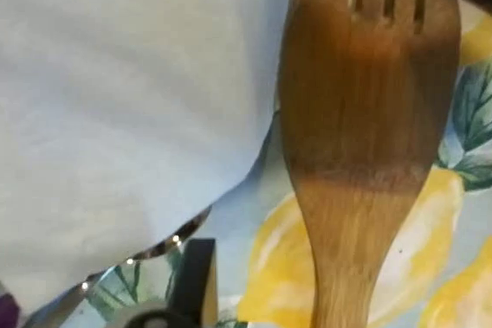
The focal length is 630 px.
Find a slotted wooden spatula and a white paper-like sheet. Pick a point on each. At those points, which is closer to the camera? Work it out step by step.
Slotted wooden spatula: pixel (363, 107), depth ≈ 21.0 cm
White paper-like sheet: pixel (60, 55), depth ≈ 14.6 cm
Depths: 14.6 < 21.0
Closer to the camera: white paper-like sheet
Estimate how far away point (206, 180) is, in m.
0.17
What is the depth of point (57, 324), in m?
0.22
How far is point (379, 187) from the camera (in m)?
0.22
